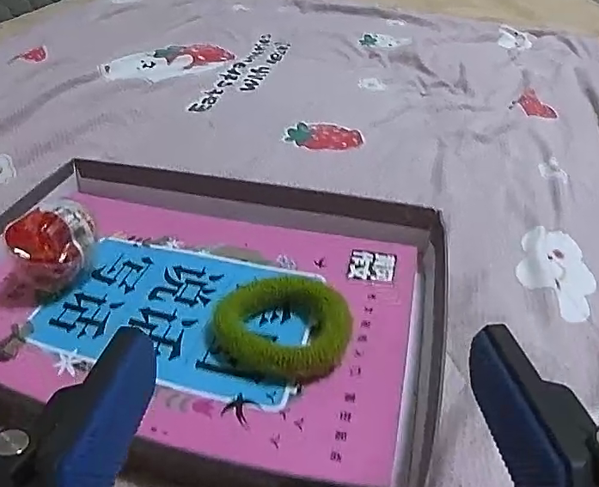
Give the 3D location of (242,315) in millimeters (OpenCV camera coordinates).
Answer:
(-32, 42, 300)

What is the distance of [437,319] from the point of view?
0.952ft

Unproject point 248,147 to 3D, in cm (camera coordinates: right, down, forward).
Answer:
(-4.9, -9.1, 49.8)

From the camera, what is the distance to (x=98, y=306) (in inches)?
12.41

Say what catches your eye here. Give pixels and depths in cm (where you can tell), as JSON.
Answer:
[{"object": "green hair ring", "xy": [284, 325]}, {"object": "shallow box", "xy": [430, 282]}, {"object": "red wrapped ball", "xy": [49, 239], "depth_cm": 29.7}]

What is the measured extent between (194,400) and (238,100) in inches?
15.46

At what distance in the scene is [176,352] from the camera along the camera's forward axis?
0.940 ft

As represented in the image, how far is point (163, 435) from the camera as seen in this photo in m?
0.240

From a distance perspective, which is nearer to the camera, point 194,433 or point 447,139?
point 194,433

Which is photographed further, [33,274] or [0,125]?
[0,125]

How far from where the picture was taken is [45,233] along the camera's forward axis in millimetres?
297

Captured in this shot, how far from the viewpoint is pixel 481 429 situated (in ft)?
0.829

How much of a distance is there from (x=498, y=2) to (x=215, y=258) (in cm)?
111.1

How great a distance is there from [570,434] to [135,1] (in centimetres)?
98.9

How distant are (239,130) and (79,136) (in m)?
0.165

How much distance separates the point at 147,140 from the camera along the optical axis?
1.640 feet

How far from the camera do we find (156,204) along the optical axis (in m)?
0.410

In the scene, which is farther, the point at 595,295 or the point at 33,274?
the point at 595,295
